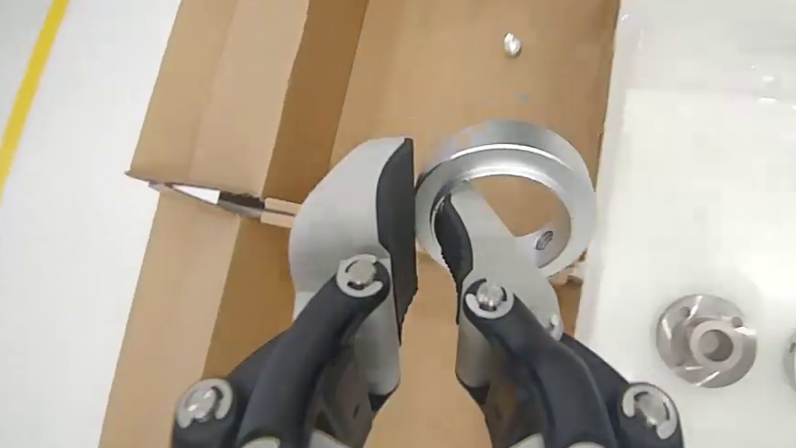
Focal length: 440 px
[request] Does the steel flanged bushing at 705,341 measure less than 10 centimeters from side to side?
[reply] Yes
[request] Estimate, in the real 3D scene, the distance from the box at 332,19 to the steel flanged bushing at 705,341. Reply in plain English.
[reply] distance from the box at 332,19 to the steel flanged bushing at 705,341 is roughly 34.5 centimeters
